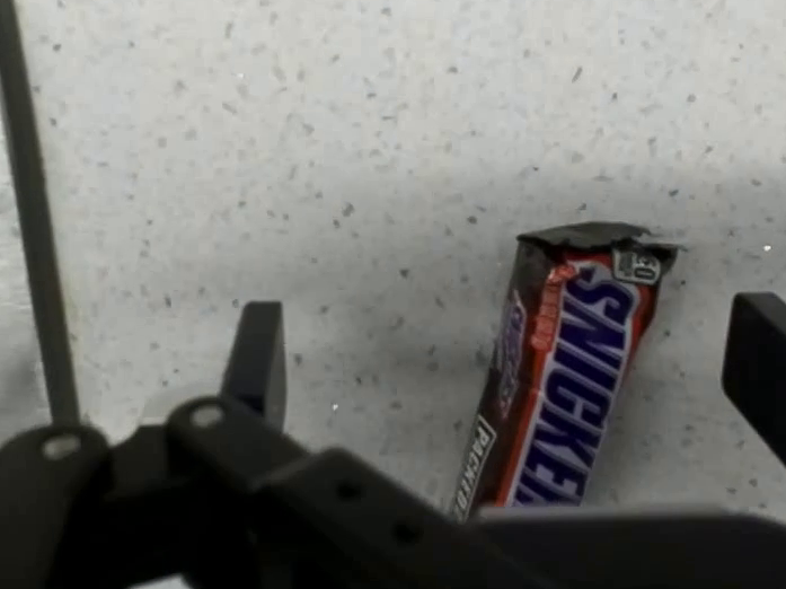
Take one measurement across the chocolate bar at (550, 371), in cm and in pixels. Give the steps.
True span ≈ 3.2 cm
Opposite edges: (491, 357), (619, 389)
Apparent span = sqrt((619 - 491)^2 + (389 - 357)^2) = 132 px
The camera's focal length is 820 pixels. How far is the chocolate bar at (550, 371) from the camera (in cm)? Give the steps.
Distance = focal length * true span / apparent span = 820 * 3.2 / 132 = 19.9 cm
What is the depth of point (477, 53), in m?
0.197
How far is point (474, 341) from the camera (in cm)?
21.5
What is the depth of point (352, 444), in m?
0.220
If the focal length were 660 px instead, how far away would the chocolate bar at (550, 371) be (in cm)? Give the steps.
Distance = focal length * true span / apparent span = 660 * 3.2 / 132 = 16.0 cm
